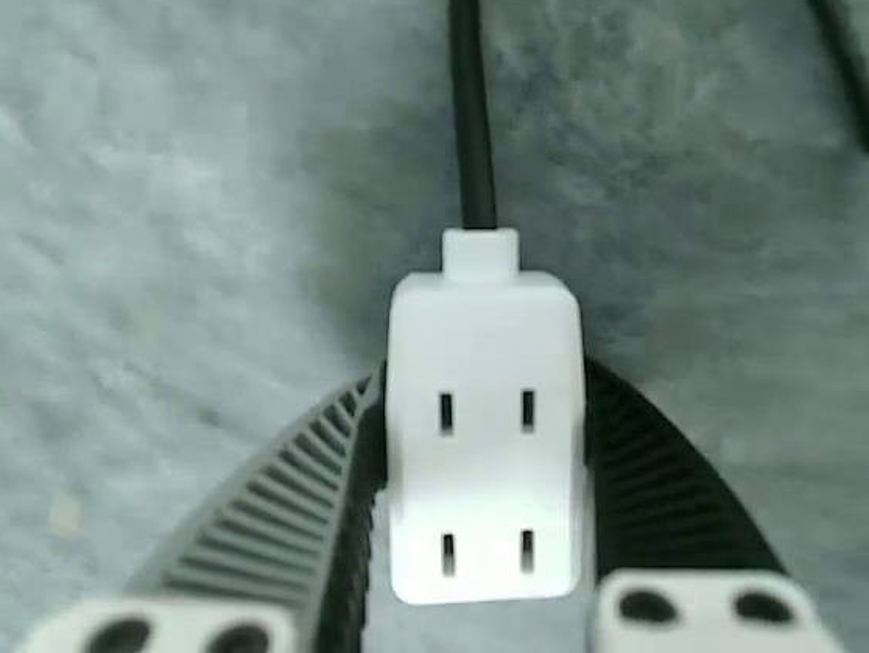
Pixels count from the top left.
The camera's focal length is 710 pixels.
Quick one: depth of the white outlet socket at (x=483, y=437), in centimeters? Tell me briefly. 9.7 centimeters or so.
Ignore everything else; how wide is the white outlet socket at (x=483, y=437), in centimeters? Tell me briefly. Close to 2.7 centimeters.
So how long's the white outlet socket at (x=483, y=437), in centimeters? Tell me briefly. Roughly 5.3 centimeters at its longest.
